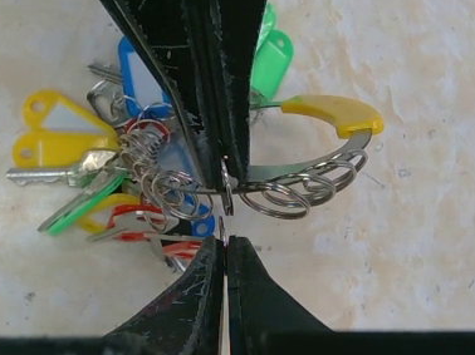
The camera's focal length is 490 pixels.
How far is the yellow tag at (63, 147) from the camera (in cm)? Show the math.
Real size ~ 4.8 cm
Endpoints: (12, 150), (118, 145)
Size in pixels = sqrt((118 - 12)**2 + (150 - 145)**2) = 106 px
Depth = focal length * real size / size in pixels = 490 * 4.8 / 106 = 22.2 cm
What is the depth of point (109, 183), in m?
0.231
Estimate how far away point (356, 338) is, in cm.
3.4
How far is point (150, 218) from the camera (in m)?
0.228
